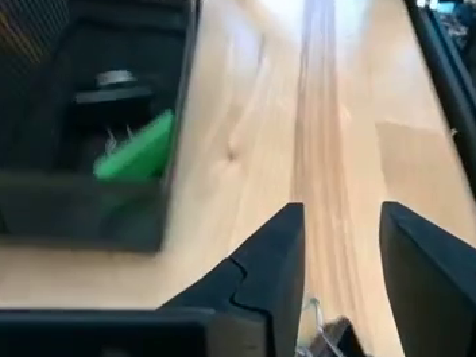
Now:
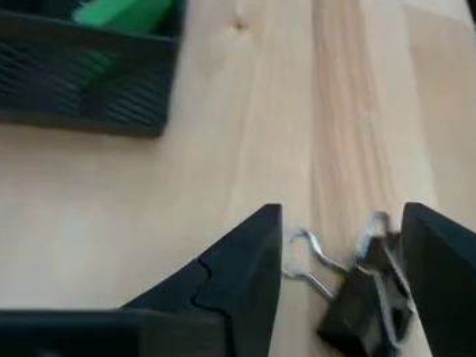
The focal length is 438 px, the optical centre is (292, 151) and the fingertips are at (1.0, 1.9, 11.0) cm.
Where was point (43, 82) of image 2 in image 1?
[75, 217]
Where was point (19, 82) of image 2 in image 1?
[57, 218]
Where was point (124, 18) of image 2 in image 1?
[134, 165]
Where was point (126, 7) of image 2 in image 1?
[136, 156]
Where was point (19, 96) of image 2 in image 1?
[57, 228]
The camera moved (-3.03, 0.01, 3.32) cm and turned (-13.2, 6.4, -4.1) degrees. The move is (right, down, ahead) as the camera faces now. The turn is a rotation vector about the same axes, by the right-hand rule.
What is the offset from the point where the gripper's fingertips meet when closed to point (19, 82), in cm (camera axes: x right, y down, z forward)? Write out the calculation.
Match in image 1: (57, 218)
Lens distortion: small
Corrected for the turn = (57, 218) rotated by (13.2, -6.4, 4.1) degrees = (-10, 98)
Shift in x = -10 - 19 = -29 px
Pixels from centre = -10 - 292 = -302 px
Depth = (focal length · move right - pixels from centre · move ahead) / shift = (438 · (-3.03) - (-302) · 3.32) / (-29) = (-1327.14 - (-1002.64)) / (-29) = -324.5 / (-29) = 11.2 cm
Right of the camera = (x - centre x) · depth / focal length = (19 - 292) · 11.2 / 438 = -7.0 cm
Down from the camera = (y - centre y) · depth / focal length = (82 - 151) · 11.2 / 438 = -1.8 cm
From the fingertips = (right, down, depth) - fingertips = (-7.0, -1.8, 11.2) - (1.0, 1.9, 11.0) = (-8.0, -3.7, 0.2) cm
Between the fingers? no
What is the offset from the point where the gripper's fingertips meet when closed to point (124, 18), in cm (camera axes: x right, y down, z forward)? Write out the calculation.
Match in image 1: (134, 165)
Lens distortion: small
Corrected for the turn = (134, 165) rotated by (13.2, -6.4, 4.1) degrees = (75, 47)
Shift in x = 75 - 124 = -49 px
Pixels from centre = 75 - 292 = -217 px
Depth = (focal length · move right - pixels from centre · move ahead) / shift = (438 · (-3.03) - (-217) · 3.32) / (-49) = (-1327.14 - (-720.44)) / (-49) = -606.7 / (-49) = 12.4 cm
Right of the camera = (x - centre x) · depth / focal length = (124 - 292) · 12.4 / 438 = -4.8 cm
Down from the camera = (y - centre y) · depth / focal length = (18 - 151) · 12.4 / 438 = -3.8 cm
From the fingertips = (right, down, depth) - fingertips = (-4.8, -3.8, 12.4) - (1.0, 1.9, 11.0) = (-5.8, -5.7, 1.4) cm
Between the fingers? no
